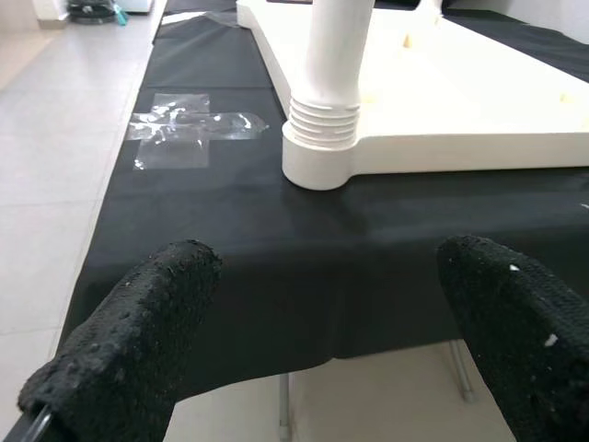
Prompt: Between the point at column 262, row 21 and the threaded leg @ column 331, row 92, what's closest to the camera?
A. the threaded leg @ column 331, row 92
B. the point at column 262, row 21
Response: A

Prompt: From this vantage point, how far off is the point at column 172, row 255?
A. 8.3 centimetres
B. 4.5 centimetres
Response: A

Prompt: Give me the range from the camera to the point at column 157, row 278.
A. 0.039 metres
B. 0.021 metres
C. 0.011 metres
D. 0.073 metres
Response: D

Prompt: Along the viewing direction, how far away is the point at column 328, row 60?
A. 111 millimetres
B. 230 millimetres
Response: B

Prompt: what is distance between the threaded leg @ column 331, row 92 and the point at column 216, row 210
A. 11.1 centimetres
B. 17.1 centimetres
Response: A

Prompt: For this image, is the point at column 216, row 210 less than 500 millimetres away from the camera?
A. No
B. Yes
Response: B

